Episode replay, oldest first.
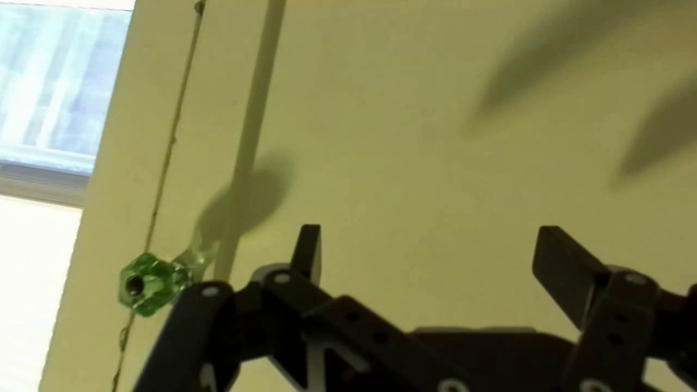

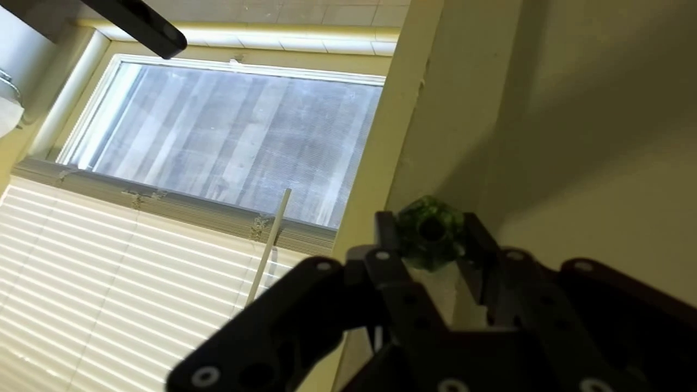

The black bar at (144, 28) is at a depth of 471mm.
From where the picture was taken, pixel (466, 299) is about 170mm away.
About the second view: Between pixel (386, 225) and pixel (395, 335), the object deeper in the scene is pixel (386, 225).
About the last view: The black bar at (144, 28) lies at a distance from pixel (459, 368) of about 530mm.
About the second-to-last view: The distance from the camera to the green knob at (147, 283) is 184mm.
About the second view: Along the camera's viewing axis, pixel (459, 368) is 75mm out.
